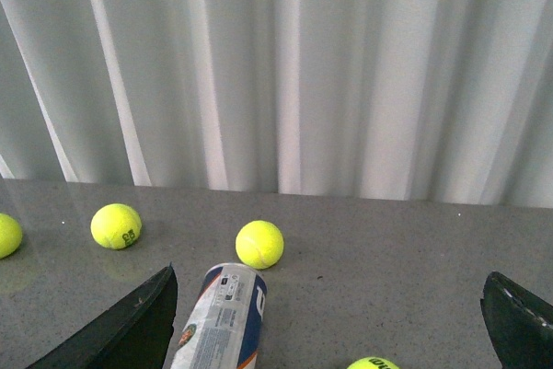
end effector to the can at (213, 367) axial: 0.12 meters
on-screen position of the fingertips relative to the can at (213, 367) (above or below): Above
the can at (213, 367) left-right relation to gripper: Left
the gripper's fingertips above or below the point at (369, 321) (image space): Above
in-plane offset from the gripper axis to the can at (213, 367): 0.08 meters left, 0.21 meters down
